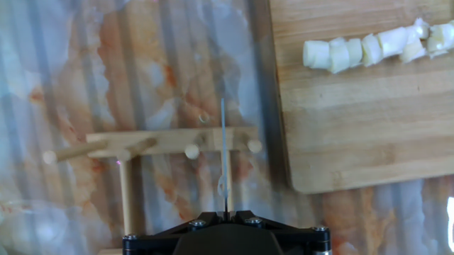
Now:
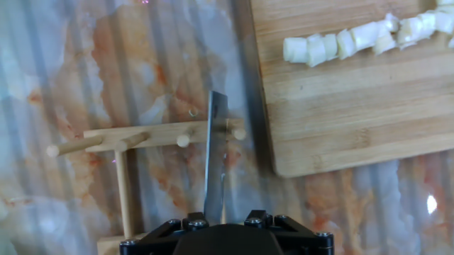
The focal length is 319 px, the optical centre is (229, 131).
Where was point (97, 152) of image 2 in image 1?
[100, 158]
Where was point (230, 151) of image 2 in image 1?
[241, 163]
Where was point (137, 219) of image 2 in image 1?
[139, 230]
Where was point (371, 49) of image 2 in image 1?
[398, 57]
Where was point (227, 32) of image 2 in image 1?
[243, 34]
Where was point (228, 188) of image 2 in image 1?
[237, 200]
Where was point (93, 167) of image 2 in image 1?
[95, 173]
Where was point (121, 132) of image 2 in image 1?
[126, 137]
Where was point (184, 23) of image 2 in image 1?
[197, 22]
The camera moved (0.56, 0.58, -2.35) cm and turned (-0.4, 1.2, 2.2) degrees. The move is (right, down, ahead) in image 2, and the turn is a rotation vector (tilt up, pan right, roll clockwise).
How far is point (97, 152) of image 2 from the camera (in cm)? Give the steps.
In image 1: (100, 158)
Lens distortion: small
Corrected for the turn = (100, 158) rotated by (0.4, -1.2, -2.2) degrees = (93, 161)
Disparity in y = 161 - 152 = 9 px, too small to triangulate
Estimated depth: about 33.3 cm
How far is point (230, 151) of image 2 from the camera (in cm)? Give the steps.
In image 1: (241, 163)
Lens distortion: small
Corrected for the turn = (241, 163) rotated by (0.4, -1.2, -2.2) degrees = (235, 160)
Disparity in y = 160 - 151 = 9 px, too small to triangulate
Estimated depth: about 34.1 cm
